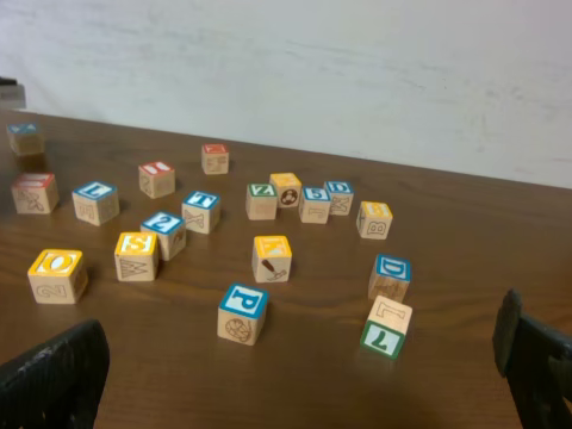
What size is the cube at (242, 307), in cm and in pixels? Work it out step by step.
Actual size ≈ 4.1 cm
Endpoints: (234, 341), (248, 287)
Size in the image = √((248 − 234)² + (341 − 287)²) = 56 px
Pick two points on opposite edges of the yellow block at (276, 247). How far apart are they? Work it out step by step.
Actual size ≈ 3.1 cm
Endpoints: (255, 247), (290, 247)
Size in the image = 290 − 255 = 35 px
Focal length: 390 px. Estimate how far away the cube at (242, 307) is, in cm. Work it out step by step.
Distance from the camera = focal length × actual size ÷ size in the image = 390 × 4.1 ÷ 56 = 28.6 cm
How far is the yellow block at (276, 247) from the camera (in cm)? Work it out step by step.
Distance from the camera = focal length × actual size ÷ size in the image = 390 × 3.1 ÷ 35 = 34.5 cm
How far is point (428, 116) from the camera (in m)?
0.585
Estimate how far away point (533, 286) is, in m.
0.404
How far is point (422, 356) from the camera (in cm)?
30.5
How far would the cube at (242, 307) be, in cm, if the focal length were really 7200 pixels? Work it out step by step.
Distance from the camera = focal length × actual size ÷ size in the image = 7200 × 4.1 ÷ 56 = 527.1 cm
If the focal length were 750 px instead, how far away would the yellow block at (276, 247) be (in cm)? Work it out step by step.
Distance from the camera = focal length × actual size ÷ size in the image = 750 × 3.1 ÷ 35 = 66.4 cm
